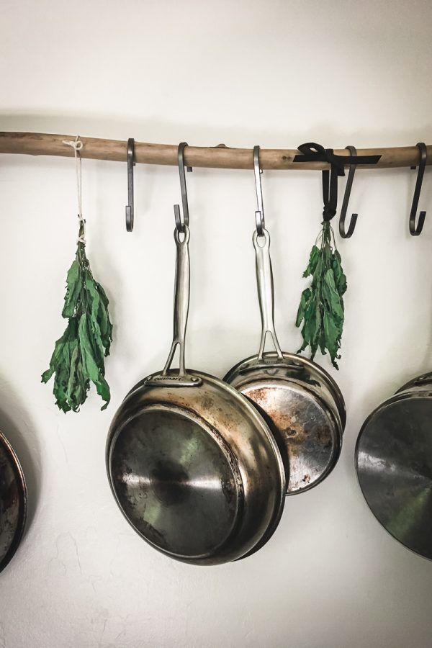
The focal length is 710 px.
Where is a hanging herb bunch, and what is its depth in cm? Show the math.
Position in the image: (81, 333)
Endpoints: (76, 410), (78, 142)
Size in the image = √((78 − 76)² + (410 − 142)²) = 268 px
Actual size ≈ 36.5 cm
Depth = focal length × actual size / size in the image = 710 × 36.5 / 268 = 96.7 cm
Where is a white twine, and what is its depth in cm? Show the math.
Position in the image: (78, 181)
Endpoints: (75, 137), (84, 245)
Size in the image = √((84 − 75)² + (245 − 137)²) = 108 px
Actual size ≈ 14.7 cm
Depth = focal length × actual size / size in the image = 710 × 14.7 / 108 = 96.6 cm
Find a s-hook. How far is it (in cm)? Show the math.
Position in the image: (130, 184)
Endpoints: (129, 231), (131, 137)
Size in the image = √((131 − 129)² + (231 − 137)²) = 94 px
Actual size ≈ 12.7 cm
Depth = focal length × actual size / size in the image = 710 × 12.7 / 94 = 95.9 cm
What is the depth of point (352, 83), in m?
1.06
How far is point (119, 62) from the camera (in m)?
1.03
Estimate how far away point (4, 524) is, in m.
1.00
